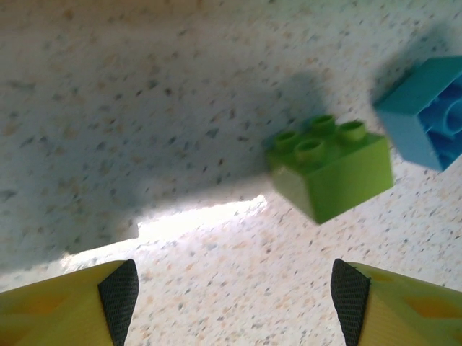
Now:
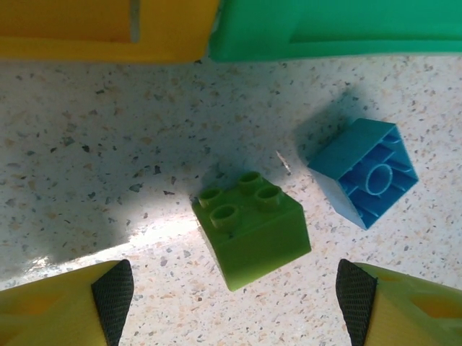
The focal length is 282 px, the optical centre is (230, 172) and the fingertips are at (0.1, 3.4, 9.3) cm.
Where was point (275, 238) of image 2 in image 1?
[360, 170]
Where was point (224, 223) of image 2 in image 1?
[311, 155]
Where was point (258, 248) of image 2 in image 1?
[344, 180]
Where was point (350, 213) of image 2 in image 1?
[424, 155]
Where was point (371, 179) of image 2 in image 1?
[449, 116]
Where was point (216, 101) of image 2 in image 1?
[288, 43]
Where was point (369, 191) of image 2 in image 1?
[445, 129]
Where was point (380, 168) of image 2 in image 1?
[457, 104]
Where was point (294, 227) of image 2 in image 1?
[378, 159]
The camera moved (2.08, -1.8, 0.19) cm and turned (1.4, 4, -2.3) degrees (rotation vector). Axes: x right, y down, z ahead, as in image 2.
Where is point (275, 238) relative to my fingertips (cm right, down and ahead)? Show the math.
Match in image 1: (360, 170)
Lens distortion: small
With the camera's turn undone = (360, 170) rotated by (-1.4, -4, 2.3) degrees = (337, 182)
Parallax in x = 337 - 275 = 62 px
Pixels from centre = 337 - 230 = 107 px
Depth = (focal length * move right - pixels from centre * move ahead) / parallax = (282 * 2.08 - 107 * 0.19) / 62 = (586.56 - 20.33) / 62 = 566.23 / 62 = 9.1 cm
Right of the camera = (x - centre x) * depth / focal length = (275 - 230) * 9.1 / 282 = 1.5 cm
Down from the camera = (y - centre y) * depth / focal length = (238 - 172) * 9.1 / 282 = 2.1 cm
From the fingertips = (right, down, depth) - fingertips = (1.5, 2.1, 9.1) - (0.1, 3.4, 9.3) = (1.4, -1.3, -0.2) cm
Between the fingers? maybe
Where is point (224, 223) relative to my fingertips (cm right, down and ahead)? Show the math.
Match in image 1: (311, 155)
Lens distortion: small
With the camera's turn undone = (311, 155) rotated by (-1.4, -4, 2.3) degrees = (290, 165)
Parallax in x = 290 - 224 = 66 px
Pixels from centre = 290 - 230 = 60 px
Depth = (focal length * move right - pixels from centre * move ahead) / parallax = (282 * 2.08 - 60 * 0.19) / 66 = (586.56 - 11.4) / 66 = 575.16 / 66 = 8.7 cm
Right of the camera = (x - centre x) * depth / focal length = (224 - 230) * 8.7 / 282 = -0.2 cm
Down from the camera = (y - centre y) * depth / focal length = (223 - 172) * 8.7 / 282 = 1.6 cm
From the fingertips = (right, down, depth) - fingertips = (-0.2, 1.6, 8.7) - (0.1, 3.4, 9.3) = (-0.3, -1.8, -0.6) cm
Between the fingers? no
